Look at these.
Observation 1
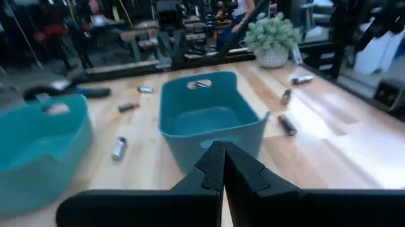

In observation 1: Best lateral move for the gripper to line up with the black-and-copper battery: right.
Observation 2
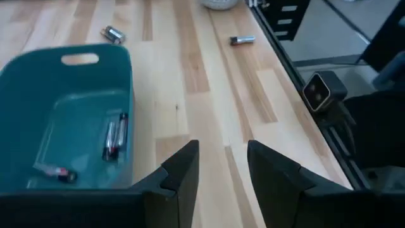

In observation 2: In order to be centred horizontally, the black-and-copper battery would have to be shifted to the right.
